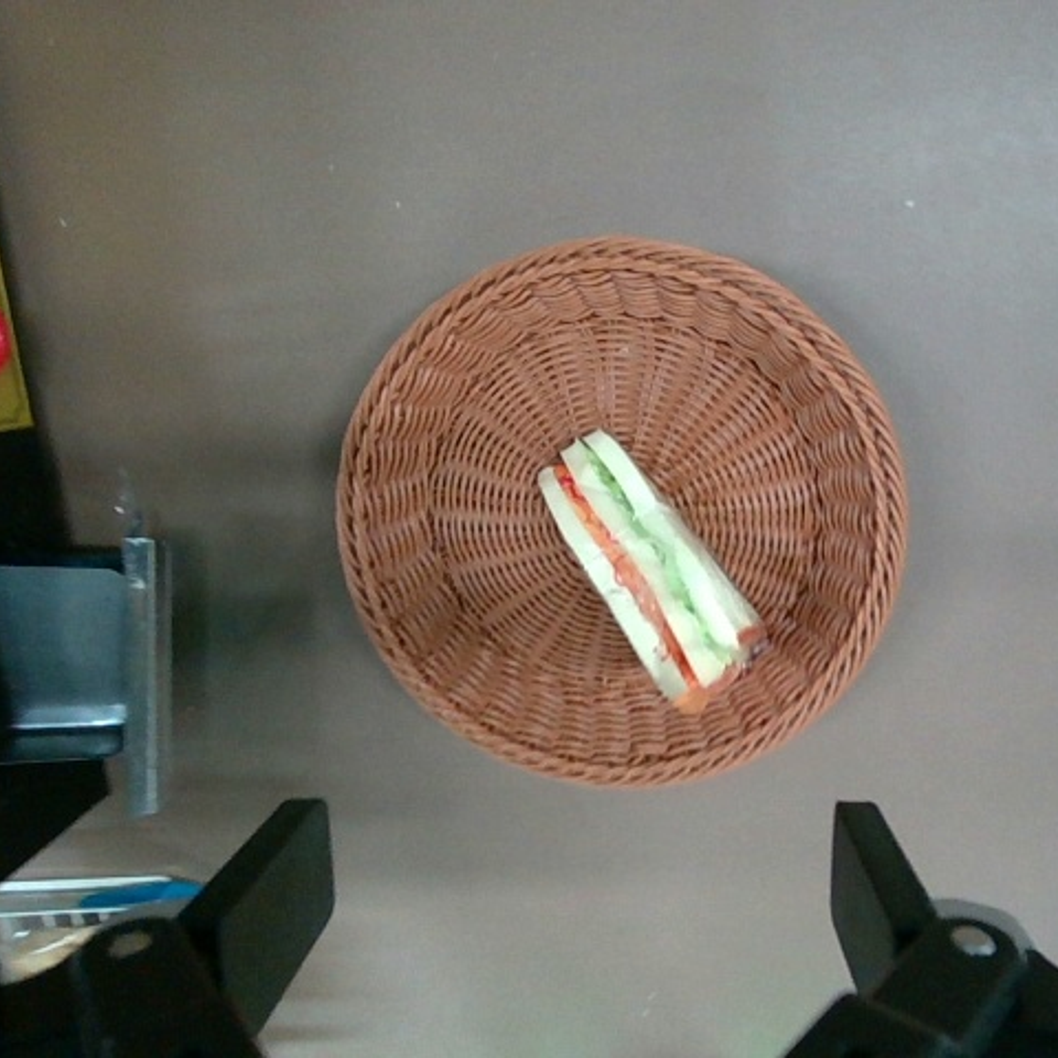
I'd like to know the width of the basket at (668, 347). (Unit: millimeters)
289
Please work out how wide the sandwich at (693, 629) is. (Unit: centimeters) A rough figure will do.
5
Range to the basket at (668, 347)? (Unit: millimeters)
449
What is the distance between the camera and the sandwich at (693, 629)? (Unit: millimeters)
392
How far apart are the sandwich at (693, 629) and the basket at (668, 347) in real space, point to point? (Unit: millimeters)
154
